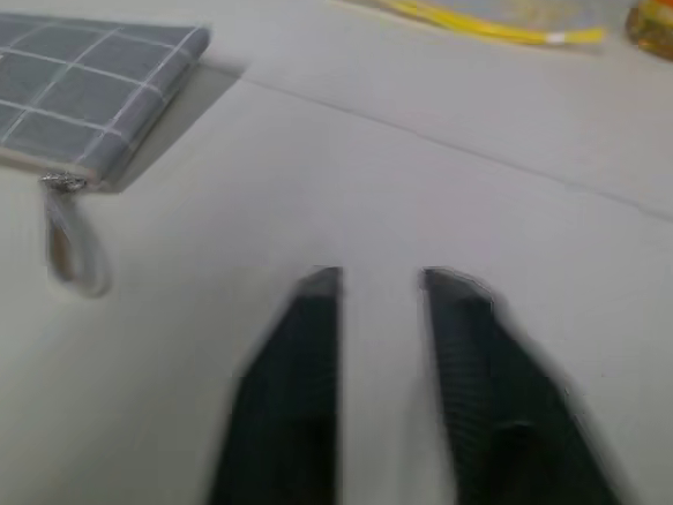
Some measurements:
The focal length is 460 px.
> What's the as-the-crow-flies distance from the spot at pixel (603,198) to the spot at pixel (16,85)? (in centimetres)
29.8 cm.
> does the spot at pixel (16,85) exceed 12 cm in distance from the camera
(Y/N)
Y.
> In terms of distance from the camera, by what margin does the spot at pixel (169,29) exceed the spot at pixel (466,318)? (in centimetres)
19.1 cm.
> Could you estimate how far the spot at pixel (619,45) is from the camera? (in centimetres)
35.9 cm.
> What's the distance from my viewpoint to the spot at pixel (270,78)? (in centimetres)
28.6 cm.
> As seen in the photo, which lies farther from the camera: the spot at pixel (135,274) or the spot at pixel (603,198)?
The spot at pixel (603,198).
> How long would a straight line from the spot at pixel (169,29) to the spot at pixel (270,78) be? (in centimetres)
6.5 cm.
